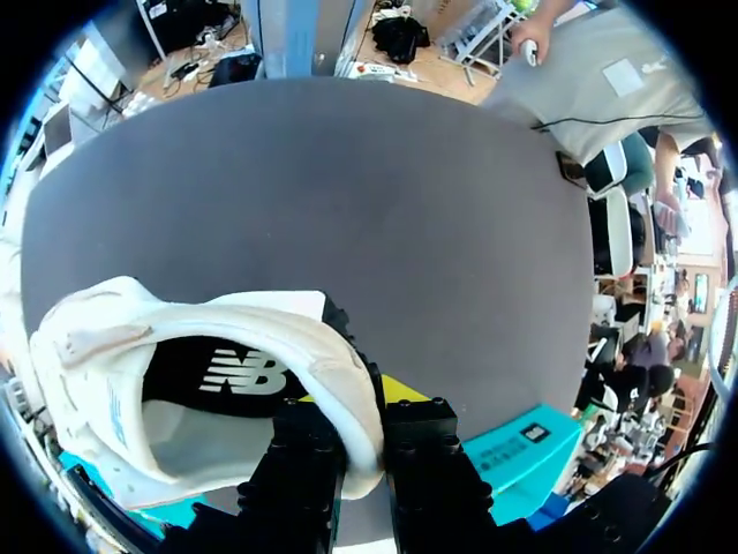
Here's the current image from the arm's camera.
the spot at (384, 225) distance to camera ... 12.3 inches.
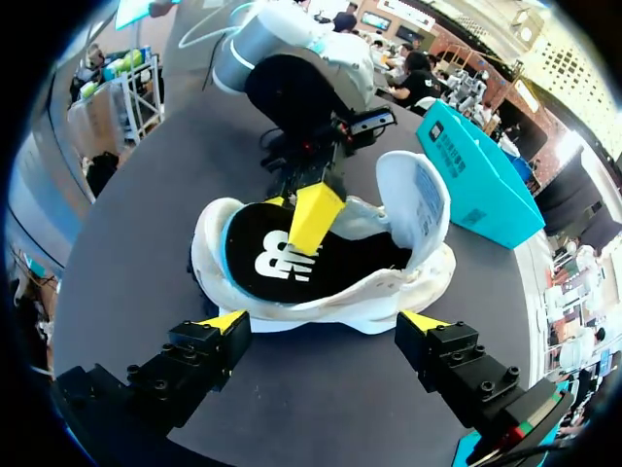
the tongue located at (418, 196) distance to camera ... 4.4 inches.
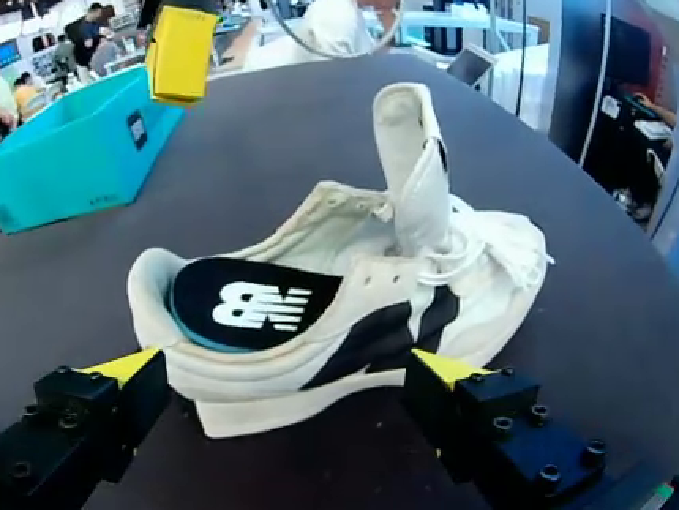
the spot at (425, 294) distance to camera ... 6.6 inches.
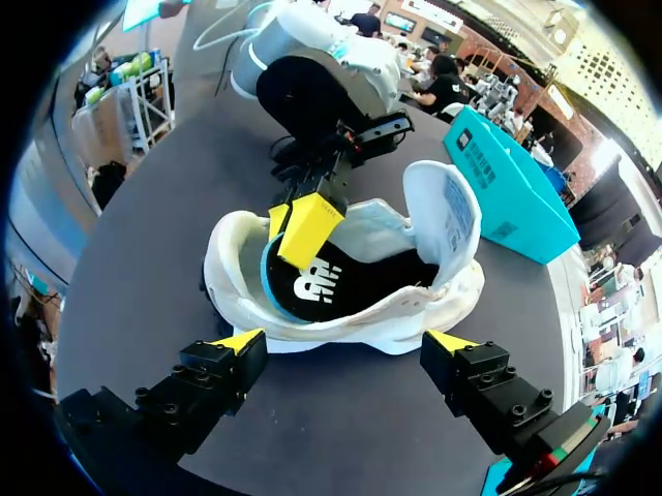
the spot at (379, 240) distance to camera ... 6.3 inches.
